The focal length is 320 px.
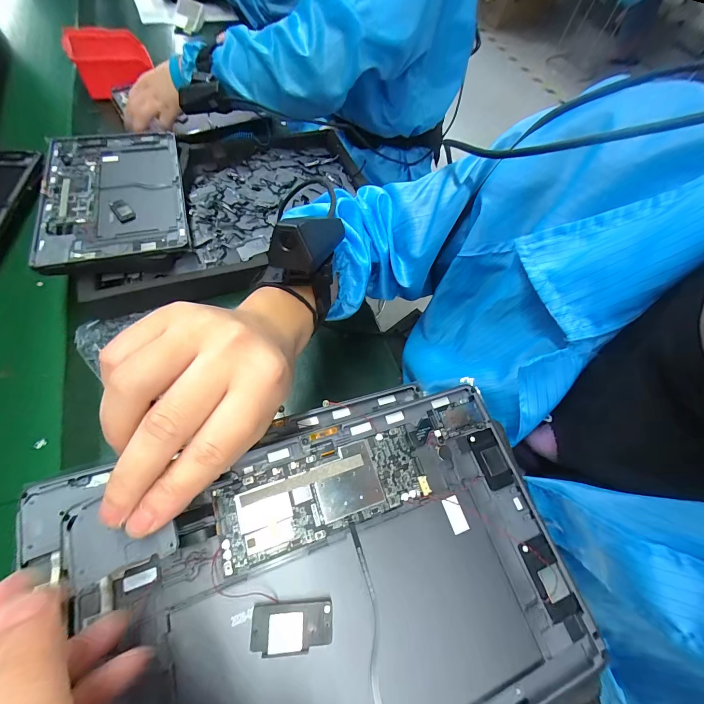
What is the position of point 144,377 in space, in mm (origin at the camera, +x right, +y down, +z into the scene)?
(-80, 10, 122)

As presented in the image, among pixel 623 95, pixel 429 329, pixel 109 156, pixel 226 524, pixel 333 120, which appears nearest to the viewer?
pixel 226 524

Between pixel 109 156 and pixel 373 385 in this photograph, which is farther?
pixel 109 156

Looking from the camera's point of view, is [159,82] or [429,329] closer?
[429,329]

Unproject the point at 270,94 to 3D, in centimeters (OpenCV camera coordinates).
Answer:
(-12.0, -37.6, 46.1)

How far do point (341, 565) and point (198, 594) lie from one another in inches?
2.92

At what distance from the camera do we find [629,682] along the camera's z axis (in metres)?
0.18

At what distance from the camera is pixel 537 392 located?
0.20m

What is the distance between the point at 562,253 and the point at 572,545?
17.5 centimetres

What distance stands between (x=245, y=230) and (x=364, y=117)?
0.35m

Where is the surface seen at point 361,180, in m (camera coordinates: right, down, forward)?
(0.017, -0.299, 0.551)

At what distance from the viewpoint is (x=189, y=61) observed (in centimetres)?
46.2

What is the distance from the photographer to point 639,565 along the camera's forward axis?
0.14 meters

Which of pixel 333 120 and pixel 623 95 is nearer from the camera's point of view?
pixel 623 95

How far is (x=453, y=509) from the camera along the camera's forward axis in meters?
0.20

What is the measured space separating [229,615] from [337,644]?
57mm

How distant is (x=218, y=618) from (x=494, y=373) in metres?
0.22

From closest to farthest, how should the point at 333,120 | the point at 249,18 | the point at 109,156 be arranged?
the point at 109,156 < the point at 333,120 < the point at 249,18

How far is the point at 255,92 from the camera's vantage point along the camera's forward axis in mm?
463

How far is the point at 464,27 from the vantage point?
54.7 centimetres

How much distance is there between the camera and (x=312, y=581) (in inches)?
6.75

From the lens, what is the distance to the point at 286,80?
1.460 ft

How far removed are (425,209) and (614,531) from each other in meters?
0.27
